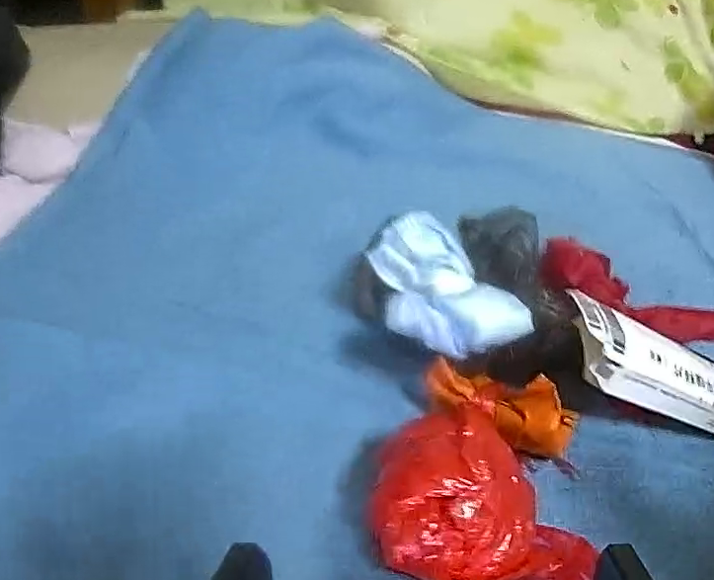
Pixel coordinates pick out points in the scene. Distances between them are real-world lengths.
Compute the norm of the vector from the spot at (325, 531) to the spot at (504, 392). Reply in plain English.
approx 10.0cm
I'd like the distance from the camera to the spot at (686, 404). Reply in plain English.
24.1cm from the camera.
closest to cam between the spot at (688, 261) and the spot at (504, 392)? Reply in plain English.
The spot at (504, 392) is closer to the camera.
Figure out whether the spot at (170, 465) or the spot at (292, 328) is nearer the camera. Reply in plain English.
It looks like the spot at (170, 465) is nearer.
How far is the spot at (325, 531) from me, looking through this camera? Reply in plain English.
Close to 21.8cm.
How far off is the spot at (185, 441) from whoever took this picture? Reply in plain English.
Depth: 25.0cm.
How far from the spot at (292, 328) is the spot at (170, 465)? Reply in plain English.
10.4cm or so.
In three-dimensional space, how far apart are the spot at (688, 261) and the spot at (185, 441)? Reply in plain English.
Roughly 36.2cm.
